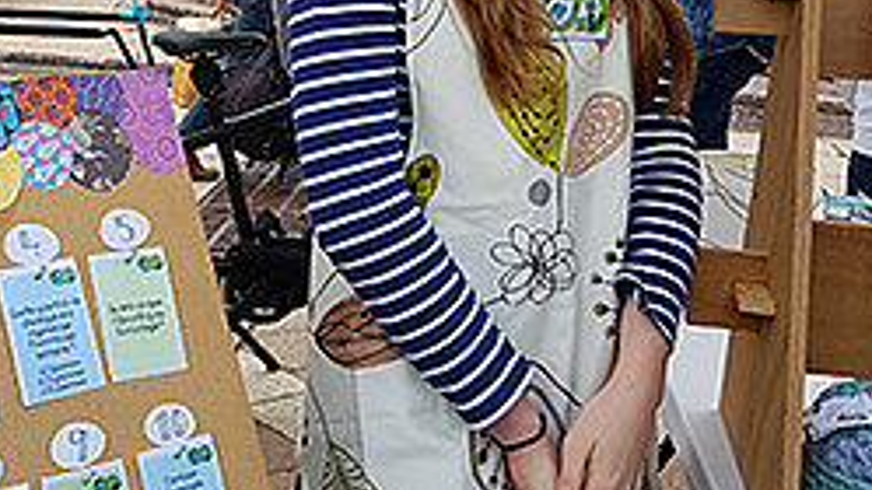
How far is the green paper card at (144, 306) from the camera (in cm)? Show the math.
Opposite edges: (127, 252), (150, 378)
Actual span ≈ 11.9 cm
Apparent span = √((150 − 127)² + (378 − 252)²) = 128 px
Focal length ≈ 1420 px
Depth = focal length × actual span ÷ apparent span = 1420 × 11.9 ÷ 128 = 132.0 cm
